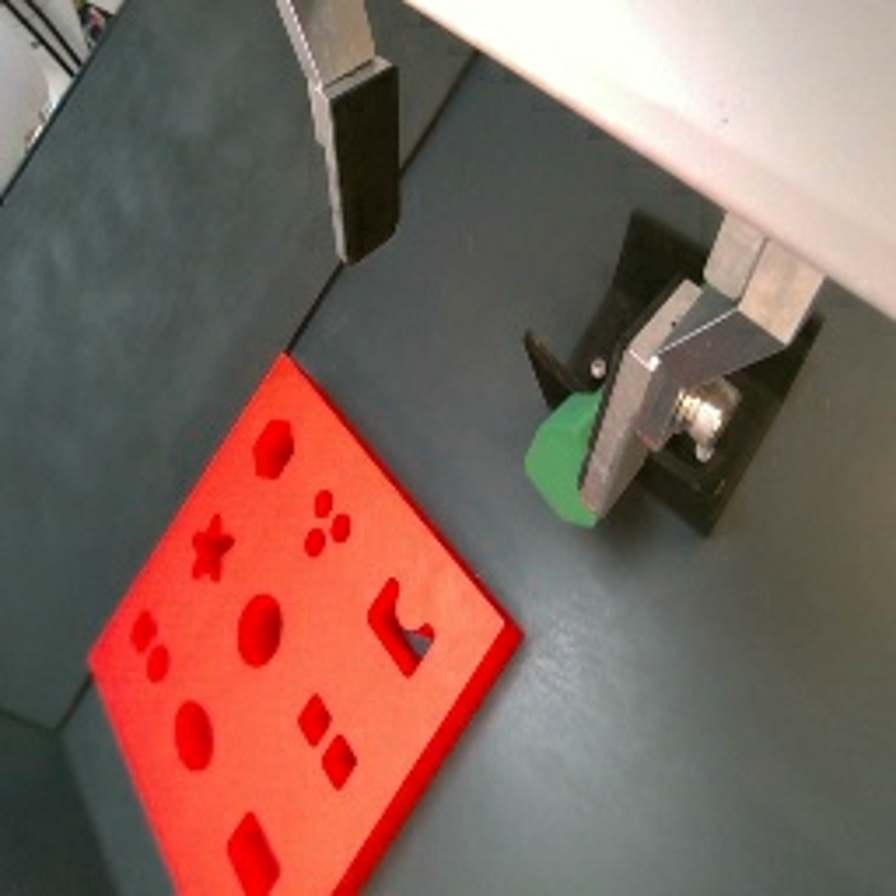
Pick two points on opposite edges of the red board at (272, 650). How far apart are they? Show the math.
Actual span: about 24.6 cm
Edge pixels: (146, 568), (439, 759)
Apparent span = sqrt((439 - 146)^2 + (759 - 568)^2) = 350 px
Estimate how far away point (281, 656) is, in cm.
35.0
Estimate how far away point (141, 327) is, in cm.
43.6
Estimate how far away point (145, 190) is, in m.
0.422
